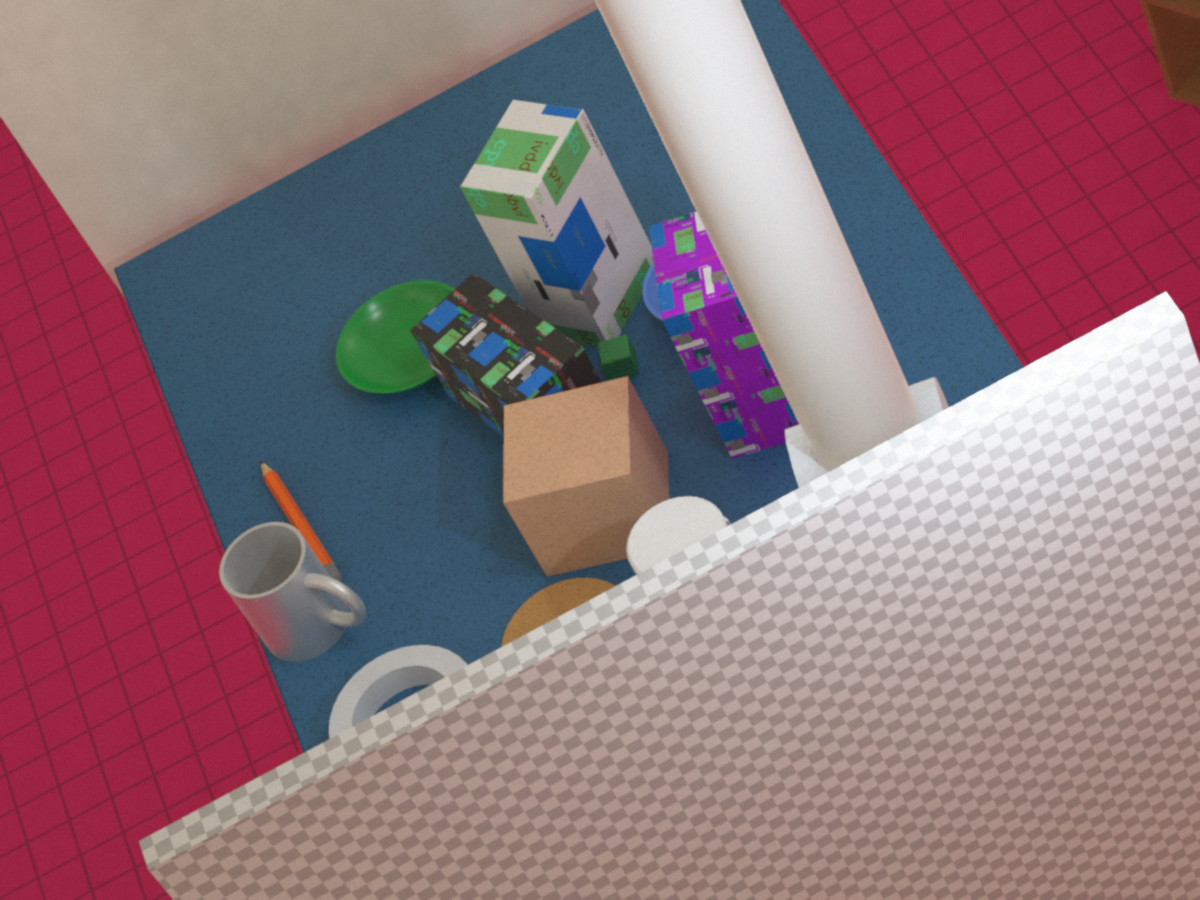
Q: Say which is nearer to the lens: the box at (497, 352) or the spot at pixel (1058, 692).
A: The spot at pixel (1058, 692)
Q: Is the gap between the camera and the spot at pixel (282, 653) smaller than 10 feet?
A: Yes
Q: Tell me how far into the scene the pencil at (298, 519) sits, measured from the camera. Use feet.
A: 8.3 feet
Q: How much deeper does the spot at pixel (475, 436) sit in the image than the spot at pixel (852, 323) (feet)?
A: 1.7 feet
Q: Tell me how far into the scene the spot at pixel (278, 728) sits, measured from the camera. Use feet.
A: 11.7 feet
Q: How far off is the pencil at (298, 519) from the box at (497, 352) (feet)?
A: 0.7 feet
